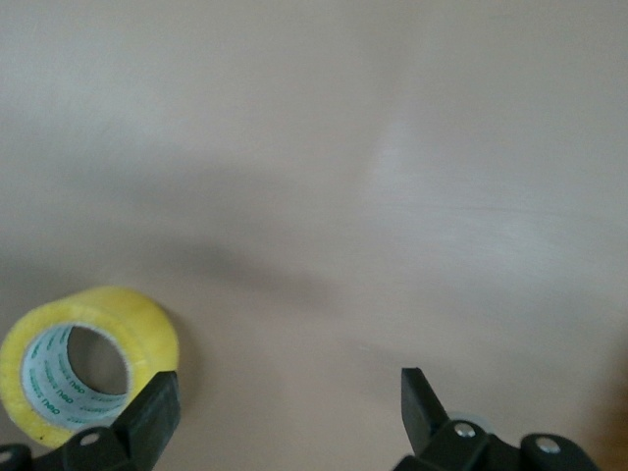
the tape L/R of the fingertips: left
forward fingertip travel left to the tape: 0.104 meters
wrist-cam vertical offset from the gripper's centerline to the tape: down: 0.073 meters
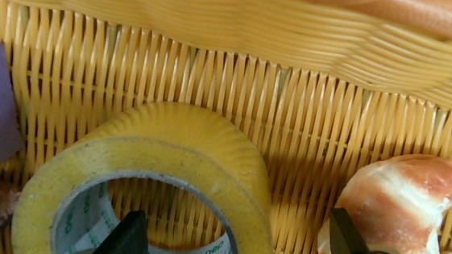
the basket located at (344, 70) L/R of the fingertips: right
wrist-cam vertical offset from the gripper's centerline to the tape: up: 0.047 meters
